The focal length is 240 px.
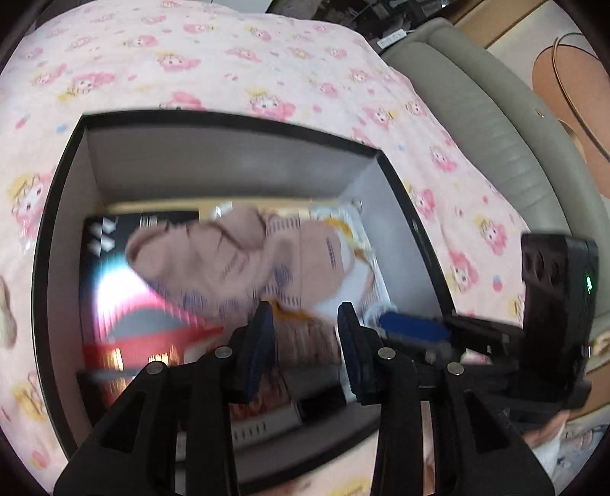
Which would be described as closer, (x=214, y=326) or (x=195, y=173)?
(x=214, y=326)

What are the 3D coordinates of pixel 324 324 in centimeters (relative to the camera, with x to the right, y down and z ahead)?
(1.7, 5.9, 17.7)

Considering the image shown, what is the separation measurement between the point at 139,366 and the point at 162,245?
0.081 metres

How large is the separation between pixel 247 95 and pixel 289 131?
212 mm

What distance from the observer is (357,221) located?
263mm

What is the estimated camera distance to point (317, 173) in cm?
25.0

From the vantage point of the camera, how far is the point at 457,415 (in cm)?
4.3

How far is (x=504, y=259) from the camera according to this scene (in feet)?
1.178

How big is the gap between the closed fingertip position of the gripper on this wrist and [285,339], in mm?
41

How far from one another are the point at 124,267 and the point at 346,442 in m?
0.180

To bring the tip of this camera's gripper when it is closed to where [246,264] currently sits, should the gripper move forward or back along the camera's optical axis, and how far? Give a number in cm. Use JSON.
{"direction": "forward", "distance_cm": 2.8}

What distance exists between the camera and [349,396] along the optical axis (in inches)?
6.11

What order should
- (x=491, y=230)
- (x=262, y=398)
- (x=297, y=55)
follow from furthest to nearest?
1. (x=297, y=55)
2. (x=491, y=230)
3. (x=262, y=398)

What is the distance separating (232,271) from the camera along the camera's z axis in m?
0.157

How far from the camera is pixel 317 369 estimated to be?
15.7 cm

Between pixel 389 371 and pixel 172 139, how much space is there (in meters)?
0.198

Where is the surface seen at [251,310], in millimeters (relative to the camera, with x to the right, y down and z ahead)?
(-35, 41, 152)

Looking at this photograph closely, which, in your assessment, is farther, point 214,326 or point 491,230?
point 491,230

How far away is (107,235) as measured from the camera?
5.06 inches

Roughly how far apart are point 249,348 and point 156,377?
0.038 m

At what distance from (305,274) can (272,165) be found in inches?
4.50

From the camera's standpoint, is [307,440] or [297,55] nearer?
[307,440]

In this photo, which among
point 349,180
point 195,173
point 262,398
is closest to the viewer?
point 262,398

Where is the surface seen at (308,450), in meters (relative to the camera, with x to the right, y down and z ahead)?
(0.003, 0.114, 0.097)

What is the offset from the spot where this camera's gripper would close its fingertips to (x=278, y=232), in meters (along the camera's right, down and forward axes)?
(-0.016, -0.046, 0.023)

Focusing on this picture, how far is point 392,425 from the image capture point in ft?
0.145

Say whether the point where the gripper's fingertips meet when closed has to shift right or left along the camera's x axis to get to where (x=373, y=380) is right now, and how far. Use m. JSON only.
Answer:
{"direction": "right", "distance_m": 0.024}
